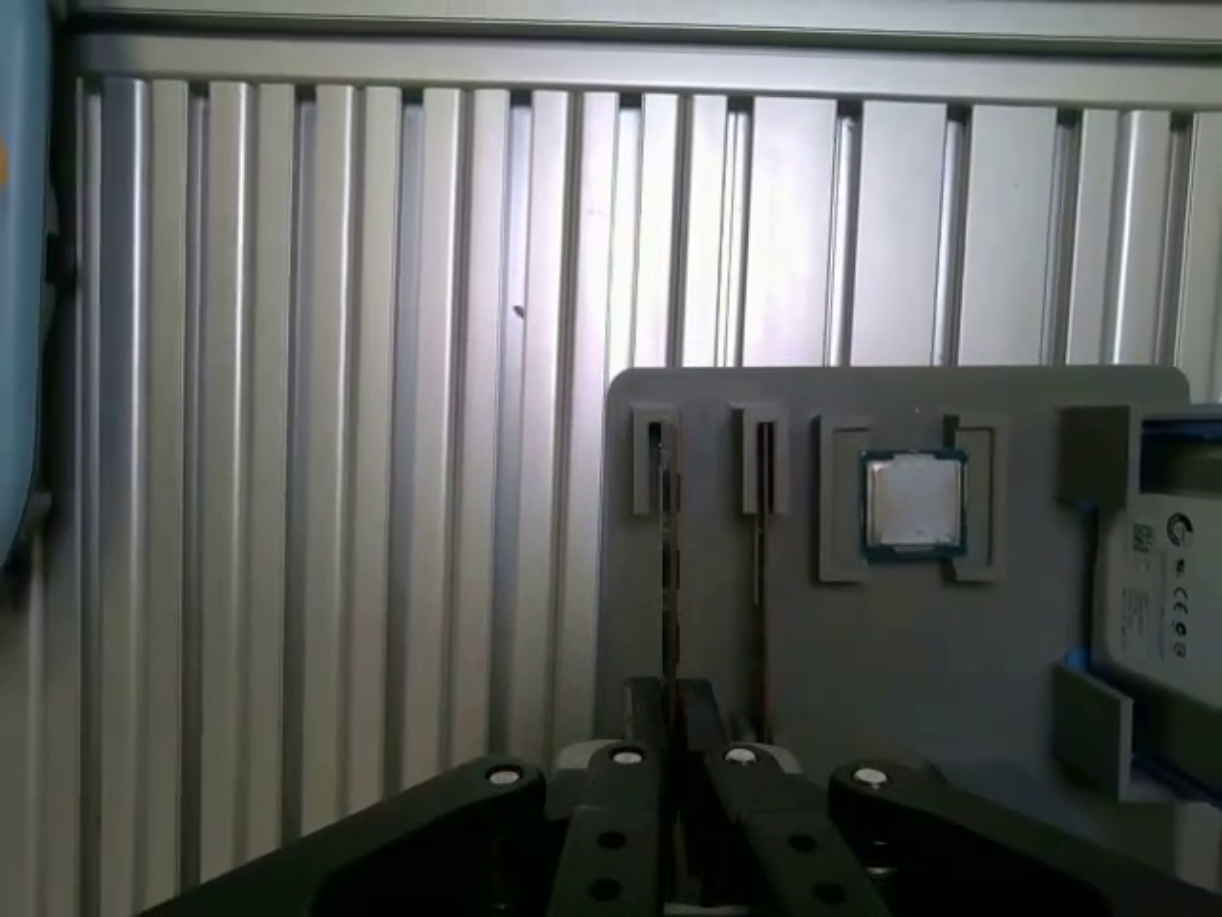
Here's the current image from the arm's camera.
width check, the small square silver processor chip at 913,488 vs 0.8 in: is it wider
Yes

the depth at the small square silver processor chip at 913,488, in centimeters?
26 cm

